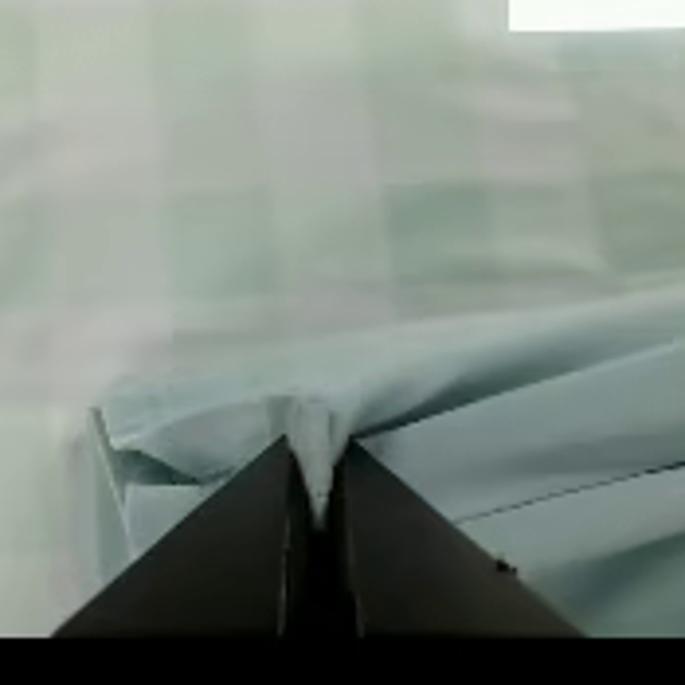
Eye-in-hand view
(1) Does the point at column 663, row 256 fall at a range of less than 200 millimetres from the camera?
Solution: no
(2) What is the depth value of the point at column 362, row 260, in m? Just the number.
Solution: 0.320
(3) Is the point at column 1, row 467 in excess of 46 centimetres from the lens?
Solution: no
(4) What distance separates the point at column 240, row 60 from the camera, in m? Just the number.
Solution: 0.335
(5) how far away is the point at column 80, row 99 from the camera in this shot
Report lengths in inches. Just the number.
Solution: 12.8
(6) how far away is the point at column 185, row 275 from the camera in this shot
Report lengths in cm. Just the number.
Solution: 31.2
